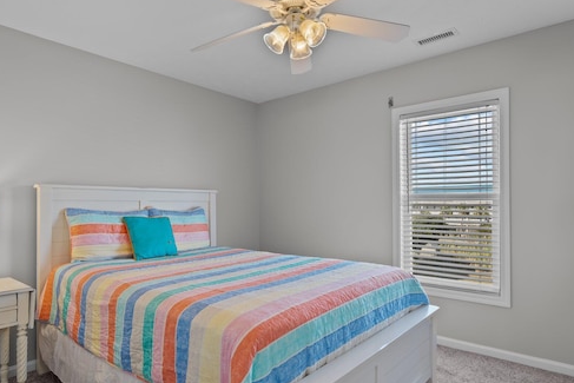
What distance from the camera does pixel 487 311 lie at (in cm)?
311

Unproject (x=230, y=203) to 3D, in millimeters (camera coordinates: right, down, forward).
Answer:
(-681, 144, 4410)

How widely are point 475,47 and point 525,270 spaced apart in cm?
184

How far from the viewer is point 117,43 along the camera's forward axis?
9.75 ft

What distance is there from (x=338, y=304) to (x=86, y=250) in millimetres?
1946

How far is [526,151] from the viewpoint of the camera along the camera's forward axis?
2971 millimetres

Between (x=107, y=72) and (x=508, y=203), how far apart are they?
3.54 meters

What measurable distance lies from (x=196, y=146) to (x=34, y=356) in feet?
7.82

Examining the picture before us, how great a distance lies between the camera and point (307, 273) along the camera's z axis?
7.53 ft

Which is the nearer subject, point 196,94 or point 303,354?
point 303,354

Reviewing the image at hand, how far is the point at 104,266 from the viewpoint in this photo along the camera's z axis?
244 centimetres

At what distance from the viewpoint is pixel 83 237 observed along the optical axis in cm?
270

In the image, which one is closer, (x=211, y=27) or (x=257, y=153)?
(x=211, y=27)

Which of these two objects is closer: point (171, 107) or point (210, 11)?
point (210, 11)

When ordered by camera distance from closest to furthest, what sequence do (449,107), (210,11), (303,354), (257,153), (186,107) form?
(303,354), (210,11), (449,107), (186,107), (257,153)

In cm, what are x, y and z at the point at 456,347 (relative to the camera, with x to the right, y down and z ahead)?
(145, 134, 323)

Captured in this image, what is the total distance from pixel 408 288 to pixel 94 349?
1.93 m

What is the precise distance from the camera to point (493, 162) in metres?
3.14

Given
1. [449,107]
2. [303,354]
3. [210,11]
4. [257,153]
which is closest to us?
[303,354]

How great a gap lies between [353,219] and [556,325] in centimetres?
184

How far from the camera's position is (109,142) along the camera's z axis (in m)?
3.27

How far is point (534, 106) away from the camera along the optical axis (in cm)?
294

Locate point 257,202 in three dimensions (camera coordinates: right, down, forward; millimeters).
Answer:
(-387, 140, 4777)
